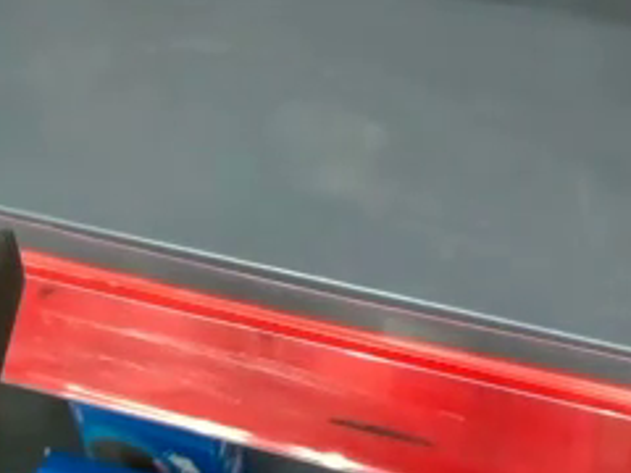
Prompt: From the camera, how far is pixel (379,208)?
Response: 0.199 metres

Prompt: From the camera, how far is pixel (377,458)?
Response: 0.189 metres

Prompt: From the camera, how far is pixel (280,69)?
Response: 0.235 metres

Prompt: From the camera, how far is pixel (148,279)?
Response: 0.187 metres

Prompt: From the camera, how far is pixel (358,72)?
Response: 0.235 metres

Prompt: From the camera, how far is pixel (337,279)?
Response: 0.184 metres

